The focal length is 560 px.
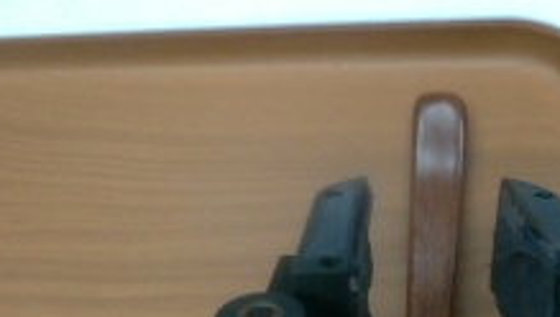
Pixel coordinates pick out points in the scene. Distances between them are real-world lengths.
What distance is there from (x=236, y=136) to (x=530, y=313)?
0.13 m

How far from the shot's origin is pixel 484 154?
0.16 meters

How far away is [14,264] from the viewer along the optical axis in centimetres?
19.4

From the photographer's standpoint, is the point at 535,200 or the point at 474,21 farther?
the point at 474,21

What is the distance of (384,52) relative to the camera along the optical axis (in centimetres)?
18.5

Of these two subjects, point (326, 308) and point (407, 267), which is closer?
point (326, 308)

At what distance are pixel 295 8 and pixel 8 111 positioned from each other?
0.378 feet

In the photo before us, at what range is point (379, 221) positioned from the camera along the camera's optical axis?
0.16 metres

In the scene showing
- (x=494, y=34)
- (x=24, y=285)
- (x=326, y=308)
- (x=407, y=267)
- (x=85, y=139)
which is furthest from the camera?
(x=85, y=139)

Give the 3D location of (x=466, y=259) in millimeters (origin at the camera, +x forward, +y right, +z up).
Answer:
(143, 51, -27)

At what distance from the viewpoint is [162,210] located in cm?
18.5

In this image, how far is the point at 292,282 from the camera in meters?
0.08

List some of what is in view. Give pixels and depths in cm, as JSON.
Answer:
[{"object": "dark wooden spoon", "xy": [430, 279], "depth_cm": 14.1}]

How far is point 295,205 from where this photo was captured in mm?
169

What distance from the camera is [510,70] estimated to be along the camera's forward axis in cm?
16.7

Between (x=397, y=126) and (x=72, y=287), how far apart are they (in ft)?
0.37

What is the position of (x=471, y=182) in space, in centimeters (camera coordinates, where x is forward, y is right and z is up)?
(15.4, 5.5, -0.7)

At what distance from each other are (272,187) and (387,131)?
4.0cm
